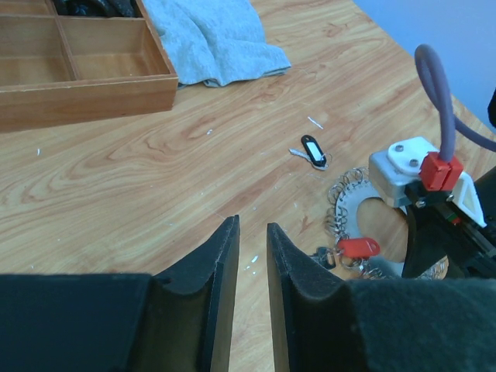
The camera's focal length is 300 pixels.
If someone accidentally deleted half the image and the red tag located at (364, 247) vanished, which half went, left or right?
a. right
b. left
a
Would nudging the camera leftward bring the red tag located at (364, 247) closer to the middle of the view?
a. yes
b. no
b
